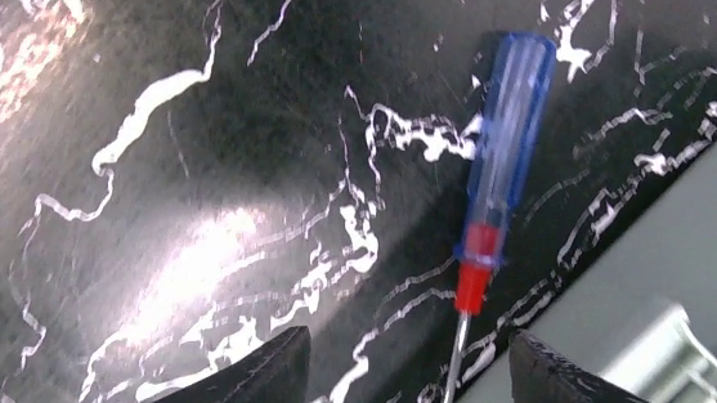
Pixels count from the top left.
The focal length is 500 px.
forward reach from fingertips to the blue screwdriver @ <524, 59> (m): 0.10
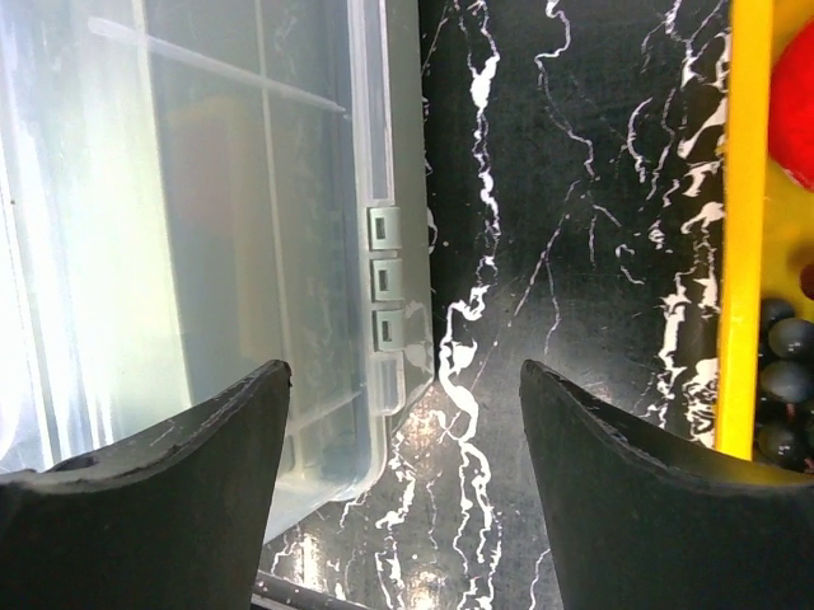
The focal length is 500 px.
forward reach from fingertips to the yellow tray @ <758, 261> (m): 0.05
